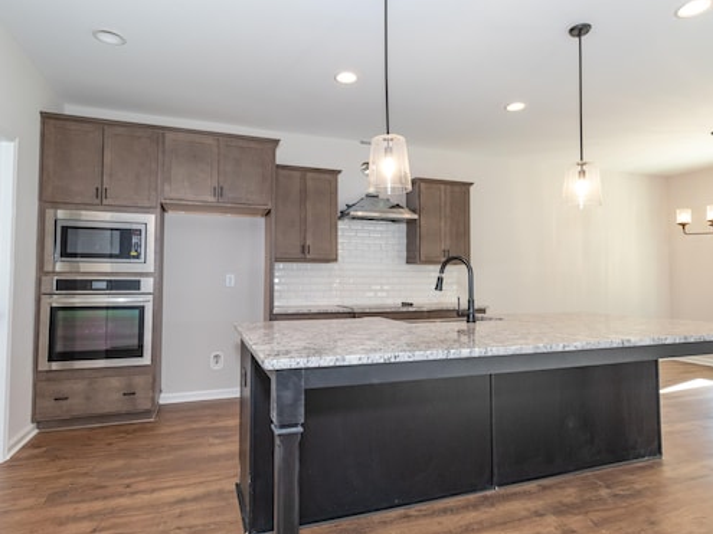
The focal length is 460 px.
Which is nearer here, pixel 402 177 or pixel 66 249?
pixel 402 177

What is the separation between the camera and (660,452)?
9.14ft

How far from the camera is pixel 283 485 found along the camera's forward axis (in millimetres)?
1545

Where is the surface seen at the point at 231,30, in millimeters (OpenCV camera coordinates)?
(-751, -1421, 2781)

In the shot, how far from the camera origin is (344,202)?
15.9ft

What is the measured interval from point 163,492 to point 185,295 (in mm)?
2195

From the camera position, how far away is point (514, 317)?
292 centimetres

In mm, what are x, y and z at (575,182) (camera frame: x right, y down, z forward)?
(1349, -523, 2777)

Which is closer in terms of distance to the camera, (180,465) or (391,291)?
(180,465)

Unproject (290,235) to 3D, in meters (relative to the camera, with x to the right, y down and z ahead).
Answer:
(-0.61, -0.29, 4.26)

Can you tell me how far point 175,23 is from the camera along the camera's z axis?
271 cm

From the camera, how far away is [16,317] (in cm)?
306

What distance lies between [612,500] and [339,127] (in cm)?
368

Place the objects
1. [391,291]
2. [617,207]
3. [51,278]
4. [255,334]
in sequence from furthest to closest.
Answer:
[617,207]
[391,291]
[51,278]
[255,334]

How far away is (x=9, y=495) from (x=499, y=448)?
8.39 ft

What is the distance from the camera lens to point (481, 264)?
5.46m

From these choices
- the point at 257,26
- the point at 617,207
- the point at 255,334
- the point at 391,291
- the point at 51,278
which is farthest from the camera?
the point at 617,207

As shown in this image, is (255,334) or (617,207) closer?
(255,334)

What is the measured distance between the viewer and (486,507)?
2212 millimetres

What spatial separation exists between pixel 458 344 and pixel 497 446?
3.44 feet

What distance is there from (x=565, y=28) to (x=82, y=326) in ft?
12.6

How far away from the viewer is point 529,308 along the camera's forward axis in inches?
223

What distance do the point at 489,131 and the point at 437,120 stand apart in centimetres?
67
